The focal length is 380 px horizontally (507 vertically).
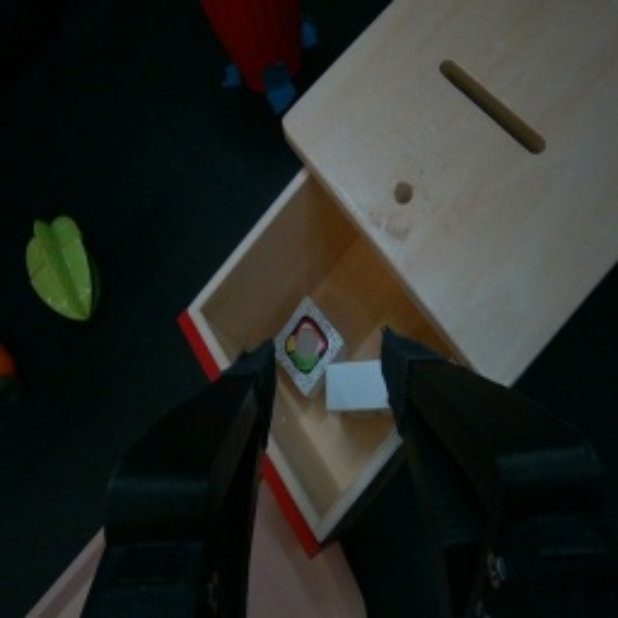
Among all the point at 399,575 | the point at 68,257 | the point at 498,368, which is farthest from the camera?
the point at 68,257

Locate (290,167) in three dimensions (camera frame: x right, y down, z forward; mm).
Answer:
(-17, -89, 323)

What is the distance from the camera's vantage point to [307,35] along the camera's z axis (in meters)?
0.333

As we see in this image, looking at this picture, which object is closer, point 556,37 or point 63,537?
point 556,37

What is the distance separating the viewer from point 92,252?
0.348 m

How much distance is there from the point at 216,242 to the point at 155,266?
57 mm

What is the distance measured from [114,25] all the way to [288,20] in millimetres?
255

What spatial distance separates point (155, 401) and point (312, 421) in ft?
0.424

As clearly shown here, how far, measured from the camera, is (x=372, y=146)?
0.604 ft

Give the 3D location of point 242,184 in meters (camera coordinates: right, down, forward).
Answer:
(-0.059, -0.080, 0.329)

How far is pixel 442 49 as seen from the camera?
7.45 inches

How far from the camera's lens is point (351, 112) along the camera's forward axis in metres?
0.192

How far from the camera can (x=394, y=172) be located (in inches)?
7.00

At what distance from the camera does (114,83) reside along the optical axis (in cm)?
40.0

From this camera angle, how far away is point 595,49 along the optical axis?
17.0cm

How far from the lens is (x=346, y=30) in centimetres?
33.8

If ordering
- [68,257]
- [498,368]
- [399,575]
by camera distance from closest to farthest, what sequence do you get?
[498,368] → [399,575] → [68,257]

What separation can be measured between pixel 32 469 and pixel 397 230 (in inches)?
13.10

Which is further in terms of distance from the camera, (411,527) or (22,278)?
(22,278)

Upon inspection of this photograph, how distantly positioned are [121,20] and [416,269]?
1.416 ft

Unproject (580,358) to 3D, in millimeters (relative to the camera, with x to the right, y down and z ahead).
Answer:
(174, 25, 243)

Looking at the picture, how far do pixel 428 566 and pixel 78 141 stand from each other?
430 mm

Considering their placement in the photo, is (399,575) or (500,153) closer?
(500,153)
